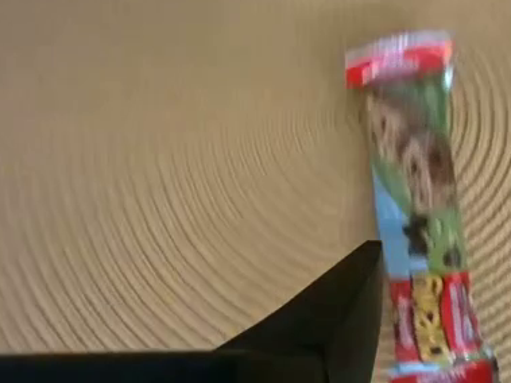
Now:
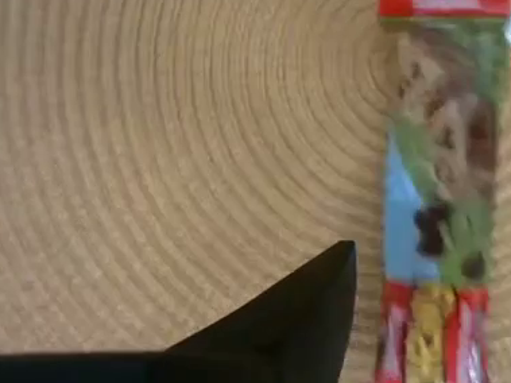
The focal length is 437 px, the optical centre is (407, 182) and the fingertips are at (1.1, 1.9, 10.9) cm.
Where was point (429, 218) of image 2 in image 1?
[413, 228]
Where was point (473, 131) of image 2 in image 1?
[433, 158]
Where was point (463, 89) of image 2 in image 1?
[420, 129]
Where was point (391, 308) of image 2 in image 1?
[398, 298]
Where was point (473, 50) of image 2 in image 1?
[423, 99]
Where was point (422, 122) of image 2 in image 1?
[395, 160]
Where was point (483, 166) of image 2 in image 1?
[445, 182]
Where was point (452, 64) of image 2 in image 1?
[409, 112]
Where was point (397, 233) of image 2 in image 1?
[391, 244]
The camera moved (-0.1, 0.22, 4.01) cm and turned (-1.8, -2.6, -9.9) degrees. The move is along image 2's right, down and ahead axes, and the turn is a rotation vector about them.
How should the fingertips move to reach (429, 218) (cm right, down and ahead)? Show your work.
In image 1: (413, 228)
Lens distortion: small
Corrected for the turn = (413, 228) rotated by (1.8, 2.6, 9.9) degrees = (426, 216)
Parallax in x = 426 − 429 = -3 px, too small to triangulate
Depth ≈ 12.1 cm
Right of the camera = (x − centre x) × depth ÷ focal length = (429 − 407) × 12.1 ÷ 437 = 0.6 cm
Down from the camera = (y − centre y) × depth ÷ focal length = (218 − 182) × 12.1 ÷ 437 = 1.0 cm
From the fingertips = (right, down, depth) − fingertips = (0.6, 1.0, 12.1) − (1.1, 1.9, 10.9) = (-0.5, -0.9, 1.2) cm
If I closed now, would that point be between the fingertips? maybe
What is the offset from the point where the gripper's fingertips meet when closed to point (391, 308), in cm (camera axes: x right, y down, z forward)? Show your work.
In image 1: (398, 298)
Lens distortion: small
Corrected for the turn = (398, 298) rotated by (1.8, 2.6, 9.9) degrees = (399, 282)
Parallax in y = 282 − 308 = -26 px
Pixels from centre = 282 − 182 = 100 px
Depth = (focal length × move down − pixels from centre × move ahead) ÷ parallax = (437 × 0.22 − 100 × 4.01) ÷ (-26) = (96.14 − 401) ÷ (-26) = -304.86 ÷ (-26) = 11.7 cm
Right of the camera = (x − centre x) × depth ÷ focal length = (391 − 407) × 11.7 ÷ 437 = -0.4 cm
Down from the camera = (y − centre y) × depth ÷ focal length = (308 − 182) × 11.7 ÷ 437 = 3.4 cm
From the fingertips = (right, down, depth) − fingertips = (-0.4, 3.4, 11.7) − (1.1, 1.9, 10.9) = (-1.5, 1.5, 0.8) cm
If I closed now, would that point be between the fingertips? maybe
